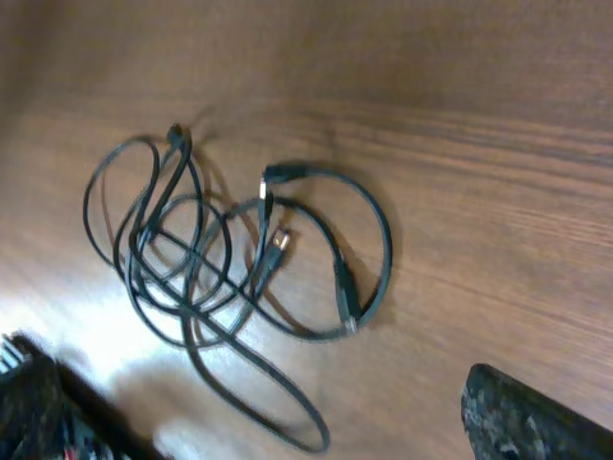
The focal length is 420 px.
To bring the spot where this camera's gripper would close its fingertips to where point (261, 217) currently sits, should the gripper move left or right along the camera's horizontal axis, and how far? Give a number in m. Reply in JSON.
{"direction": "left", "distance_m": 0.028}

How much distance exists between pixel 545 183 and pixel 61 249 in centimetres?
52.7

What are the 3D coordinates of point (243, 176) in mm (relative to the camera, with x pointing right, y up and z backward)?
(-57, 47, -363)

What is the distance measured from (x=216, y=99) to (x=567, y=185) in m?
0.289

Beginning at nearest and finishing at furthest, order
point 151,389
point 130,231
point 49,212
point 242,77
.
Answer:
point 242,77 → point 151,389 → point 130,231 → point 49,212

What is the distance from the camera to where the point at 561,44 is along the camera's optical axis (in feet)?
0.823

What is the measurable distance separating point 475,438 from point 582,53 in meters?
0.239

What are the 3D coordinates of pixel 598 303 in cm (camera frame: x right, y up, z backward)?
(15.2, -3.9, -23.3)

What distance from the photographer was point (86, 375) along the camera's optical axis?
460mm

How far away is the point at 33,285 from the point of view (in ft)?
1.775

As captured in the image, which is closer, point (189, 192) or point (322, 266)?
point (322, 266)

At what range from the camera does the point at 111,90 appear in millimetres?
479

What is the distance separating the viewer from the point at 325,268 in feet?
1.035

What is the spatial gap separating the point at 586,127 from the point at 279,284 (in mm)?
223

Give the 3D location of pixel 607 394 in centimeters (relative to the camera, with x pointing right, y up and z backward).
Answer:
(15.3, -8.4, -22.8)

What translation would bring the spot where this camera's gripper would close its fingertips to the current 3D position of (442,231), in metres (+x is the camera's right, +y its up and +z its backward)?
(0.096, 0.034, -0.181)

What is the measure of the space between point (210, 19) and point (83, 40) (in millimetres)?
240

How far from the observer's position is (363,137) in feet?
1.011

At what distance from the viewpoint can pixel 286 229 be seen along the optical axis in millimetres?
336

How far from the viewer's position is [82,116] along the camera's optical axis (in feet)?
1.671

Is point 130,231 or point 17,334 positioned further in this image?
point 17,334

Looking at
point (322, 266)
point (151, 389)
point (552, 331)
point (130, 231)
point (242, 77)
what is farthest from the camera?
point (130, 231)

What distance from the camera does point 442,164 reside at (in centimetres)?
27.8

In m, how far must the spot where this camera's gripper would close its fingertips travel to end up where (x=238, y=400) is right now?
0.278

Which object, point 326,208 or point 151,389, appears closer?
point 326,208

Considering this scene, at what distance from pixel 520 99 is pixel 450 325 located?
0.143 metres

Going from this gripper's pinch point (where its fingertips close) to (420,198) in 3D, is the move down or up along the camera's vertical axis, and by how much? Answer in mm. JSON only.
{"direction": "up", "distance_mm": 55}
